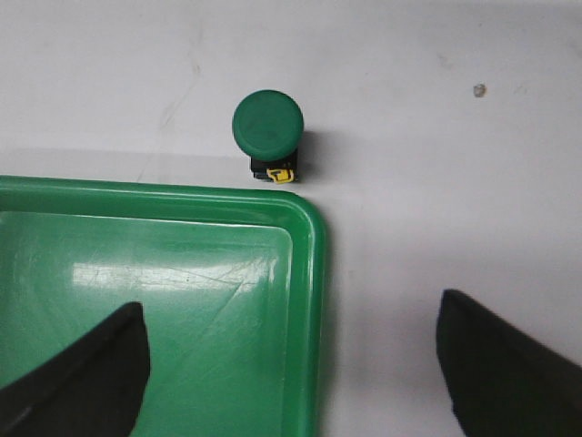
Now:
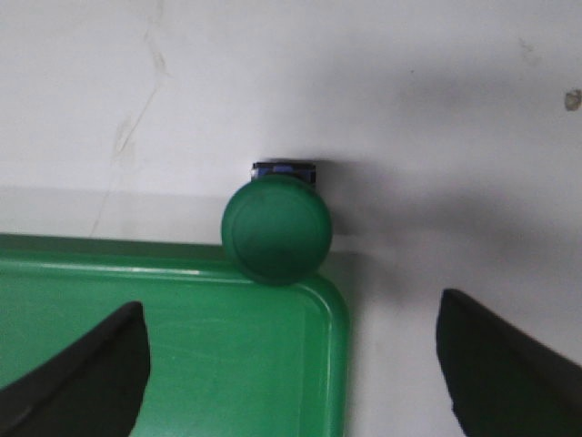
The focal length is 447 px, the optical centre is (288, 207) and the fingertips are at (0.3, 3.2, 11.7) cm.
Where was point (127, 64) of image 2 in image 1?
[174, 70]
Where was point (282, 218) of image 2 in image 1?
[271, 111]
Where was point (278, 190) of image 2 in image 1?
[269, 95]
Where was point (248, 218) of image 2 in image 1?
[249, 111]
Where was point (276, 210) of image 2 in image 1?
[267, 106]
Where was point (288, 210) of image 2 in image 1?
[276, 106]
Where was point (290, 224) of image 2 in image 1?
[277, 117]
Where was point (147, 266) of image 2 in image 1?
[175, 192]
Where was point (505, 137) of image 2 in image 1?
[434, 114]
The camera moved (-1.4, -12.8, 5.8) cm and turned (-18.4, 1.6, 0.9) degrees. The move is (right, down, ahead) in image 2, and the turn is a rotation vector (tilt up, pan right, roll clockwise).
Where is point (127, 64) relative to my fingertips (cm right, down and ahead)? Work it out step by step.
Match in image 1: (174, 70)
Lens distortion: small
With the camera's turn undone = (174, 70) rotated by (18.4, -1.6, -0.9) degrees = (136, -111)
Shift in y = -111 − 64 = -175 px
Pixels from centre = -111 − 207 = -318 px
Depth = (focal length × move down − pixels from centre × move ahead) / shift = (447 × (-12.8) − (-318) × 5.8) / (-175) = (-5721.6 − (-1844.4)) / (-175) = -3877.2 / (-175) = 22.2 cm
Right of the camera = (x − centre x) × depth / focal length = (127 − 288) × 22.2 / 447 = -8.0 cm
Down from the camera = (y − centre y) × depth / focal length = (64 − 207) × 22.2 / 447 = -7.1 cm
Offset = (right, down, depth) − fingertips = (-8.0, -7.1, 22.2) − (0.3, 3.2, 11.7) = (-8.3, -10.3, 10.5) cm
Is that point where the fingertips would close? no
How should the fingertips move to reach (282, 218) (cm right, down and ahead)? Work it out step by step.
Match in image 1: (271, 111)
Lens distortion: small
With the camera's turn undone = (271, 111) rotated by (18.4, -1.6, -0.9) degrees = (252, -56)
Shift in y = -56 − 218 = -274 px
Pixels from centre = -56 − 207 = -263 px
Depth = (focal length × move down − pixels from centre × move ahead) / shift = (447 × (-12.8) − (-263) × 5.8) / (-274) = (-5721.6 − (-1525.4)) / (-274) = -4196.2 / (-274) = 15.3 cm
Right of the camera = (x − centre x) × depth / focal length = (282 − 288) × 15.3 / 447 = -0.2 cm
Down from the camera = (y − centre y) × depth / focal length = (218 − 207) × 15.3 / 447 = 0.4 cm
Offset = (right, down, depth) − fingertips = (-0.2, 0.4, 15.3) − (0.3, 3.2, 11.7) = (-0.5, -2.8, 3.6) cm
Is that point where the fingertips would close? no
